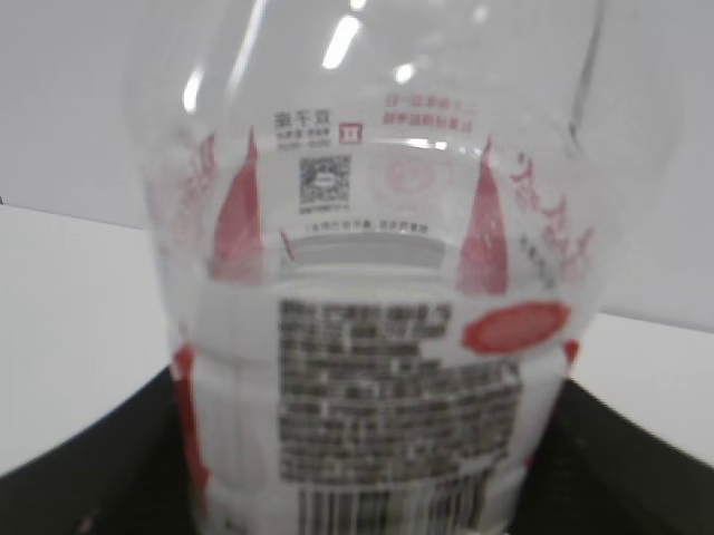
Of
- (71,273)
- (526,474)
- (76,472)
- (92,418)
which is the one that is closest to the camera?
(76,472)

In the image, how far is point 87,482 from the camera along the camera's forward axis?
6.5 centimetres

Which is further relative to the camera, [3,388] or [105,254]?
[105,254]

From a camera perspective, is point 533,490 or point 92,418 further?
point 92,418

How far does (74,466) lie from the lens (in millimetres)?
69

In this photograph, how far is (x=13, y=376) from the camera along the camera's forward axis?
277mm

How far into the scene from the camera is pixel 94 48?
1.098ft

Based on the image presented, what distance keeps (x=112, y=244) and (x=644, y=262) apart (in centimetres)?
34.1

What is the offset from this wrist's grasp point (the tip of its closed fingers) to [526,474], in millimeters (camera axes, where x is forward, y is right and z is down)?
(-27, 30, 13)

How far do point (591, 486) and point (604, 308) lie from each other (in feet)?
0.94

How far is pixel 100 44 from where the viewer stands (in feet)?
1.09

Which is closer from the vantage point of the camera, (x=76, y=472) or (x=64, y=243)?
(x=76, y=472)

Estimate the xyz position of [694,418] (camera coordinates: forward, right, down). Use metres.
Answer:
(0.257, 0.156, 0.080)

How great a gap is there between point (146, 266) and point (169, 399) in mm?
294

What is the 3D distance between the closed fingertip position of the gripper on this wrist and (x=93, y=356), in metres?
0.22

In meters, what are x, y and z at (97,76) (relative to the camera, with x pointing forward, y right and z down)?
(0.346, -0.164, -0.107)

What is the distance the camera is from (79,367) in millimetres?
283

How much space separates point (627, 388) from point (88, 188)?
370 millimetres

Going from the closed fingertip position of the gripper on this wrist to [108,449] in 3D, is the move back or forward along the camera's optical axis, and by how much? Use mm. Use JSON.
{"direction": "back", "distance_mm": 48}

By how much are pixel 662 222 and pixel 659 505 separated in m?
0.28

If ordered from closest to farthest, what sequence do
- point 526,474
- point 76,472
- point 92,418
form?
point 76,472, point 526,474, point 92,418

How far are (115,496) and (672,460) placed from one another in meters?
0.07

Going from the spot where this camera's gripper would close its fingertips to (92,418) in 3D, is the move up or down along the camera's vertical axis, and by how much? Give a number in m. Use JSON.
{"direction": "down", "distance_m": 0.054}

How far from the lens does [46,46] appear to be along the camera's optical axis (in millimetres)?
343

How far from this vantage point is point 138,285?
0.34 m

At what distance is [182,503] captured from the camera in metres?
0.09

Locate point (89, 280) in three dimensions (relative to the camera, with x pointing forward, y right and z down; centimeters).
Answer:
(34.7, -17.0, 2.1)
